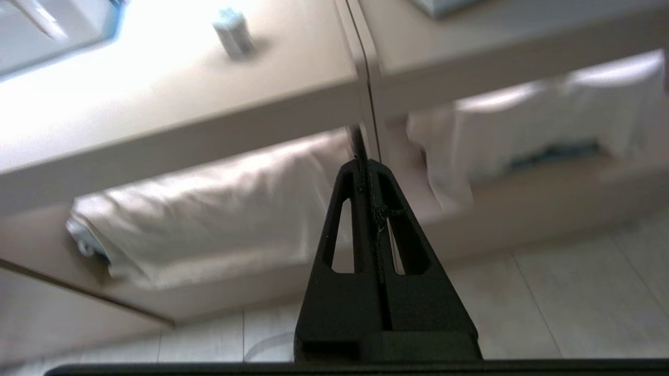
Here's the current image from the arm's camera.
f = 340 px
the cup at (232, 34) to the spot at pixel (241, 151) dist	177 millimetres
measured distance the spot at pixel (594, 275) to the spot at pixel (364, 118)	1054 millimetres
range to the spot at pixel (594, 275)	1105 millimetres
spatial distance the spot at pixel (94, 188) to the spot at pixel (297, 160)	390 millimetres
viewer distance to the cup at (232, 34)	517 millimetres
